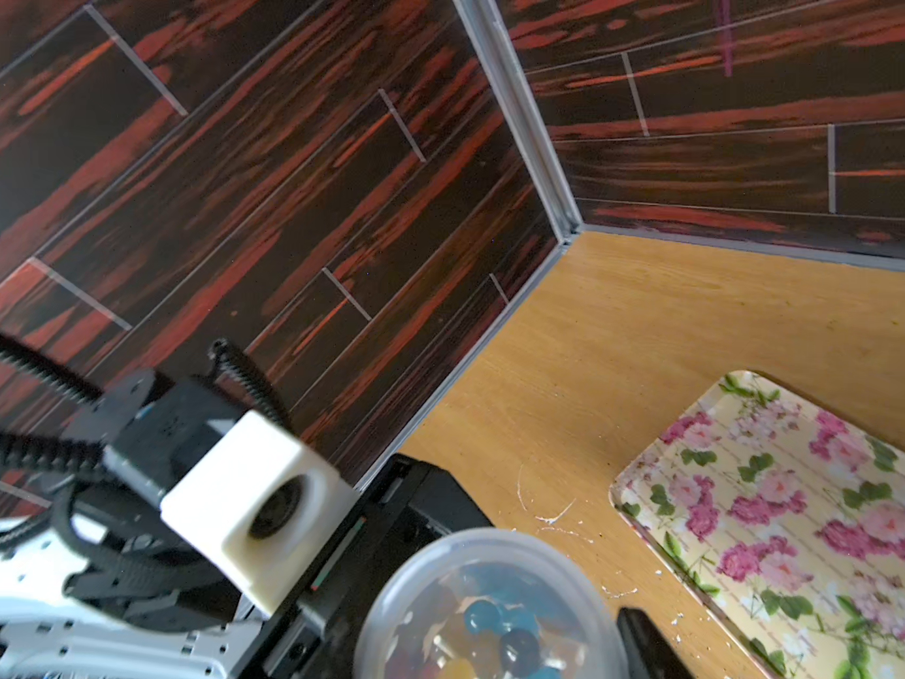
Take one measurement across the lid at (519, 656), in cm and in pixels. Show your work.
Actual size ≈ 5.4 cm
Edges: (353, 656), (626, 656)
Apparent size = 626 - 353 = 273 px
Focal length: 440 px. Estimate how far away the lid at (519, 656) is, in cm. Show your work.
Distance from the camera = focal length * actual size / apparent size = 440 * 5.4 / 273 = 8.7 cm
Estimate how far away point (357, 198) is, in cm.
66.3
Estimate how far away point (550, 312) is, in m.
0.757
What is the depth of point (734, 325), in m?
0.557
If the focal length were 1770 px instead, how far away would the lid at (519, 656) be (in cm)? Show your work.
Distance from the camera = focal length * actual size / apparent size = 1770 * 5.4 / 273 = 35.0 cm
